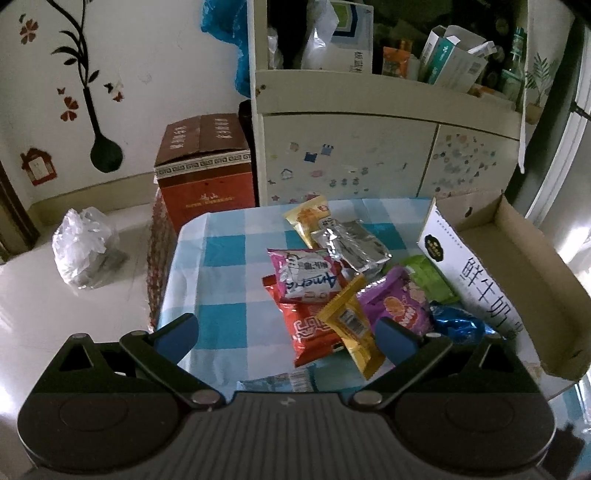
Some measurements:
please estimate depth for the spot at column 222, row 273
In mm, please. 328
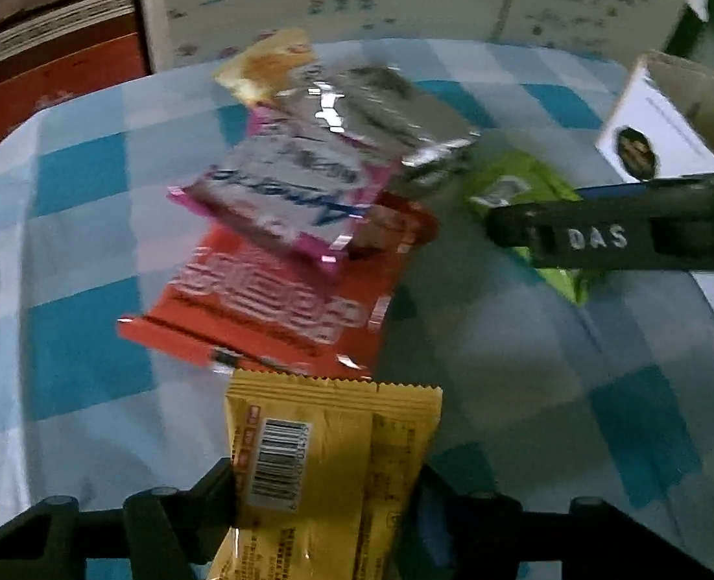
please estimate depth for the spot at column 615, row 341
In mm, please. 203
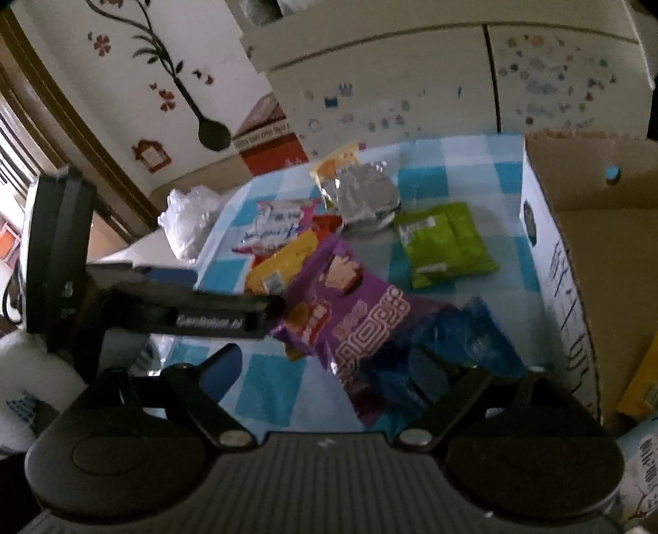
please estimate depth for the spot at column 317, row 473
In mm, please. 47
